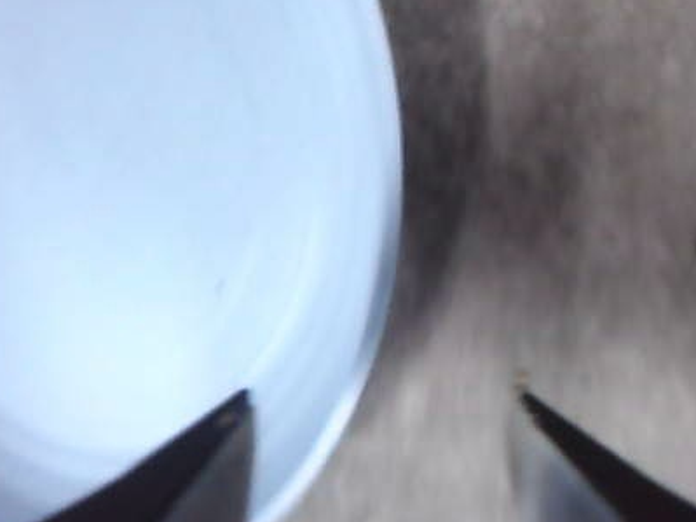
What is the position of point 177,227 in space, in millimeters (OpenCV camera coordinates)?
(-38, -7, 177)

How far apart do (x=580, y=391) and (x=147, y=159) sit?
106 mm

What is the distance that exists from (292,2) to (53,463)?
127 mm

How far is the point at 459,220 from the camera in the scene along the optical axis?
160mm

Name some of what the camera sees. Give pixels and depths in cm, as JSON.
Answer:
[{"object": "plate", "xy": [74, 189], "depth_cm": 18.8}]

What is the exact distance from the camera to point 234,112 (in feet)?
0.547

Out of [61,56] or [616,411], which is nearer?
[616,411]

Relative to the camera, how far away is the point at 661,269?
0.144 metres

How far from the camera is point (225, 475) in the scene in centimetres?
10.9

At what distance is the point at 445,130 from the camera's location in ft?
0.523

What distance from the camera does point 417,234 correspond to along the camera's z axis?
0.541 feet

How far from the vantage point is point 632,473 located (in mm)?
99

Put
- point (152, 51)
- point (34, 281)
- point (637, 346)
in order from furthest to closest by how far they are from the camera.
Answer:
point (34, 281) > point (152, 51) > point (637, 346)

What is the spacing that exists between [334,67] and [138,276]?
0.068 m

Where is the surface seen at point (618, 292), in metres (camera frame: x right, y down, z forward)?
(0.052, 0.006, 0.148)

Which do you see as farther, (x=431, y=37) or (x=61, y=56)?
(x=61, y=56)

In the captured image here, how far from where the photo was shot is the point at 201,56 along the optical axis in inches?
6.61

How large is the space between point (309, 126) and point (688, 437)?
95 millimetres
